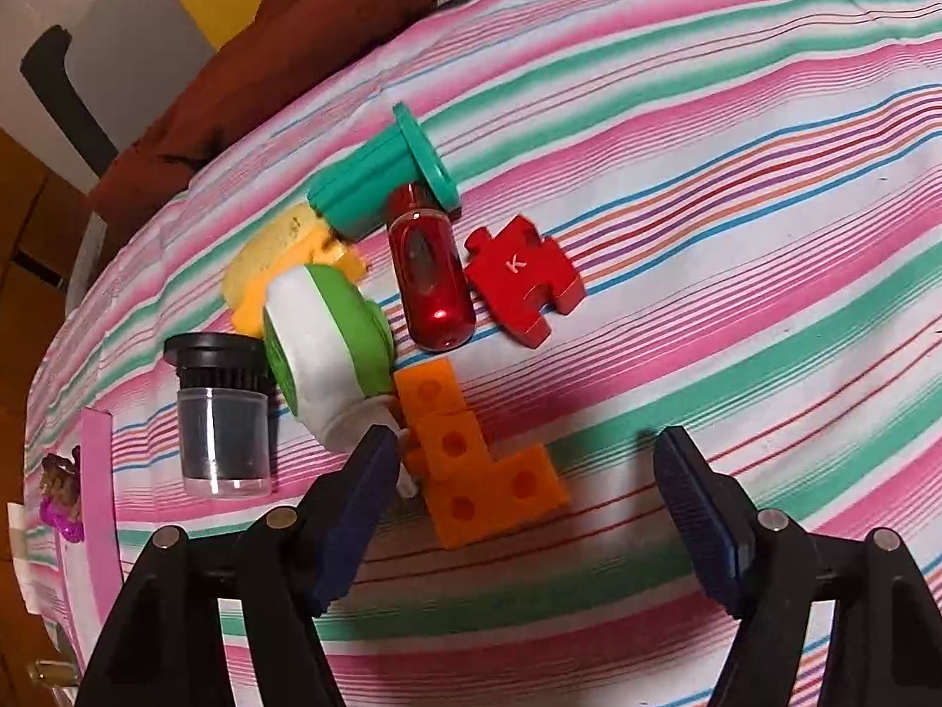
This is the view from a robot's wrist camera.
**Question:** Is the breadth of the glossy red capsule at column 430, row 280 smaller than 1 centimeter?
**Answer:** nope

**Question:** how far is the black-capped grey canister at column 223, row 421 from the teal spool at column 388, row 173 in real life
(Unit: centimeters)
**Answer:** Straight line: 12.3 centimeters.

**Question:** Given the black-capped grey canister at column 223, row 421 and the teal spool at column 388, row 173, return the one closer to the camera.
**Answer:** That's the black-capped grey canister.

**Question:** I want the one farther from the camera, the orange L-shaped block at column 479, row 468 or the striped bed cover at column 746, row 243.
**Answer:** The striped bed cover is further away.

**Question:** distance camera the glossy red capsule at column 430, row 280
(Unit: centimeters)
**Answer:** I'd say 15.0 centimeters.

